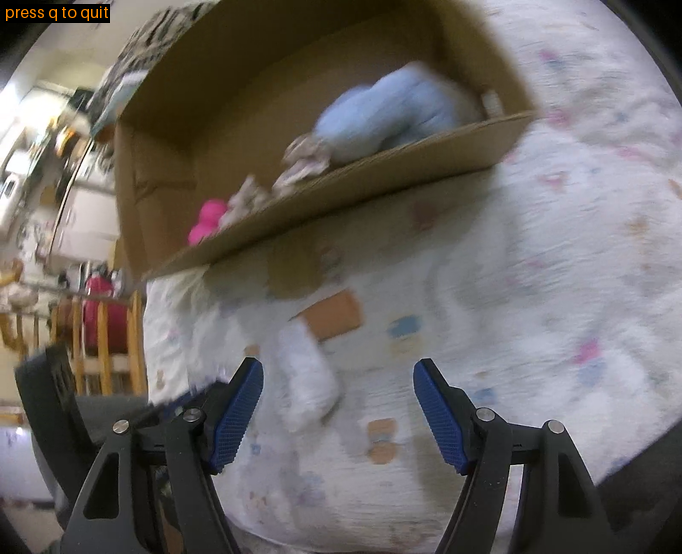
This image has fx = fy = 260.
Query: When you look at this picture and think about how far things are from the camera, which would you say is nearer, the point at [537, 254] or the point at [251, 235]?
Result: The point at [537, 254].
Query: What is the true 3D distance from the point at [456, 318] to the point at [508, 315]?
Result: 0.029 m.
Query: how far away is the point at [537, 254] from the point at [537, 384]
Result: 0.066 m.
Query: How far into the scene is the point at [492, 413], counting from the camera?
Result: 0.071 m.
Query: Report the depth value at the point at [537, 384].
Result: 0.097 m.
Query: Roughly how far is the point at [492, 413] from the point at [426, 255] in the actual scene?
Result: 0.097 m.
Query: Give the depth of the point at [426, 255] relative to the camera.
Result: 0.145 m.
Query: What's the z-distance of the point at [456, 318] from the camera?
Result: 0.132 m.
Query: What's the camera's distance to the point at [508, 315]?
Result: 0.114 m.
